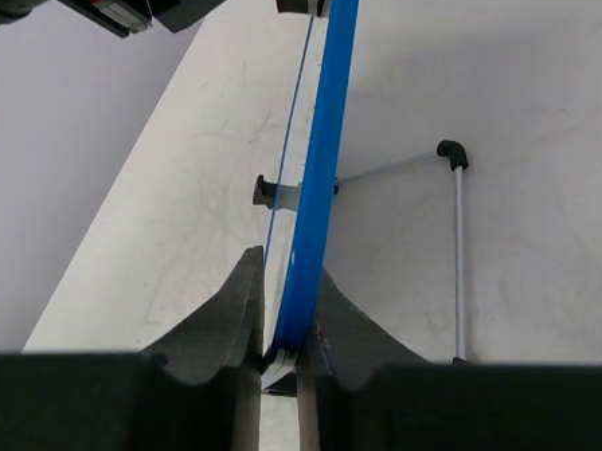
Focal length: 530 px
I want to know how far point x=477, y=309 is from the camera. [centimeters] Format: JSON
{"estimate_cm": 29.3}
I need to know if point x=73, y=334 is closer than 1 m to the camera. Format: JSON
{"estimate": true}
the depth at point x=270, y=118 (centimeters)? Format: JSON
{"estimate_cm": 50.2}
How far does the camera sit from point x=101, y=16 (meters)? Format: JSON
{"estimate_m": 0.196}
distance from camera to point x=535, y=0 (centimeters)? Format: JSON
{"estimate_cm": 34.5}
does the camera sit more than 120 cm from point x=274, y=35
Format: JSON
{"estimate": false}
